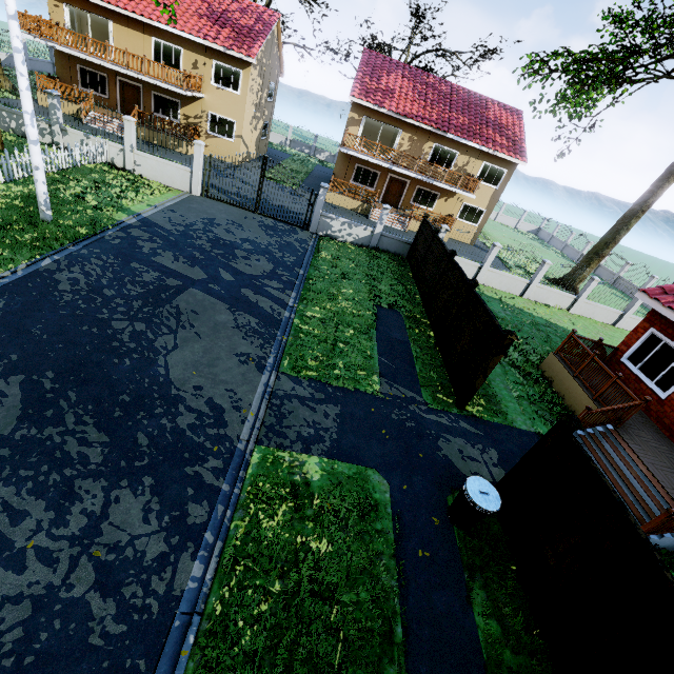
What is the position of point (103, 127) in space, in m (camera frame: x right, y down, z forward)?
(-15.55, -13.94, 22.47)

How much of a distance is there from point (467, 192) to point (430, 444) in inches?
852

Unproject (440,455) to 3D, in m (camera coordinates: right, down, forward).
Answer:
(2.39, 2.73, 7.77)

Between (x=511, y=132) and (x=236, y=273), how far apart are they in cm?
2520

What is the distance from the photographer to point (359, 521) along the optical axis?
19.5 ft

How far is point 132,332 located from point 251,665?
6.95 meters

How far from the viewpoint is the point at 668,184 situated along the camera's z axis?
20.6 metres

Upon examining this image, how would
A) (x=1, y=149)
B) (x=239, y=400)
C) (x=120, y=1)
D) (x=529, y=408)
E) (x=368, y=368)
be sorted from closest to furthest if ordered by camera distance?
(x=239, y=400) < (x=368, y=368) < (x=529, y=408) < (x=1, y=149) < (x=120, y=1)

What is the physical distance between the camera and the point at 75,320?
25.9ft

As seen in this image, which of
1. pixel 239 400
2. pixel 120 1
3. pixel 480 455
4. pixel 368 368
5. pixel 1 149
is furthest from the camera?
pixel 120 1

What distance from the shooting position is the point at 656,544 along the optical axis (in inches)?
286

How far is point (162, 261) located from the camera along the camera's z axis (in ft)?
36.7

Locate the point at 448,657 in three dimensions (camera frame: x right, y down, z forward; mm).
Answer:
(1557, 4494, 4723)

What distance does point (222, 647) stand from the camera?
4.16m

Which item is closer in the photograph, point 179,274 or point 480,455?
point 480,455

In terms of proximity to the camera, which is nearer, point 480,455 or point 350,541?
point 350,541

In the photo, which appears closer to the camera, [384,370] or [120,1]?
[384,370]

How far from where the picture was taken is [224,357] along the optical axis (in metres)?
8.41

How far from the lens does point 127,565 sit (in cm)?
458

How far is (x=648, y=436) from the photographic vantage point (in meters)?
9.54

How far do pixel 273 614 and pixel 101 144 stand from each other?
20.3m

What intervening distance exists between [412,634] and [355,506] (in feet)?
6.33

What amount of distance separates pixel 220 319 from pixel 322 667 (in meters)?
7.76
